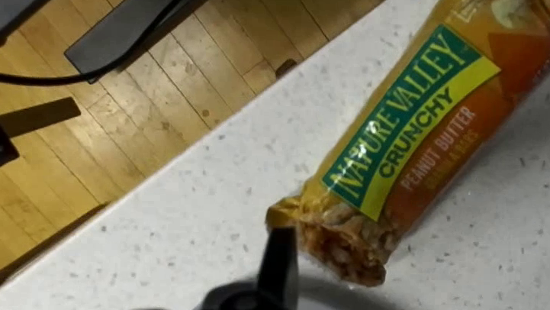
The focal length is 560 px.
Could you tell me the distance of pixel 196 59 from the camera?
1113 millimetres

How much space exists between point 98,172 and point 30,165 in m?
0.141

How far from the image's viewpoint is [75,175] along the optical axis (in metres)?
1.215

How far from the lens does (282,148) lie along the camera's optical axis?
218 mm

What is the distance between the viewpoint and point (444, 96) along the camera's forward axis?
0.179 m

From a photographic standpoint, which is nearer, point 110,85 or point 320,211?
point 320,211

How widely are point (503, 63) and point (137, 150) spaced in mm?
1068

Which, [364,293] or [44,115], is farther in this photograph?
[44,115]

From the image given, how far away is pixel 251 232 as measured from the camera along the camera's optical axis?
23.0cm

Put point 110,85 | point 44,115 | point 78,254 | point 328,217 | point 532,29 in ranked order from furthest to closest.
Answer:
point 110,85, point 44,115, point 78,254, point 328,217, point 532,29

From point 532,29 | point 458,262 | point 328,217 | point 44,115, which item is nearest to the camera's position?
point 532,29

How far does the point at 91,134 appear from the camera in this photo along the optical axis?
118.5cm

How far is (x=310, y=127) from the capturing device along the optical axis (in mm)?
215

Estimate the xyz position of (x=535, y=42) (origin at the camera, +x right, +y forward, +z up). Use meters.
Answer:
(0.083, 0.170, 0.036)

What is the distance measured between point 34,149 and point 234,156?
1094 mm

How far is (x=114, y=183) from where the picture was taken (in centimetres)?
120.9

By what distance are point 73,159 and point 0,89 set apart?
18.9 cm

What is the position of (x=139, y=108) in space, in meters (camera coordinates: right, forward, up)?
(-0.264, 1.156, 0.091)

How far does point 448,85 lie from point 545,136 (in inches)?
2.14

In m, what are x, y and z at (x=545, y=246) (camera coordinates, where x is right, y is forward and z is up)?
(0.109, 0.213, -0.037)

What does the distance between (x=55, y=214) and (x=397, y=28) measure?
1177 mm

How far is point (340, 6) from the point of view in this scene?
41.24 inches

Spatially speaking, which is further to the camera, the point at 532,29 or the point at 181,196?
the point at 181,196
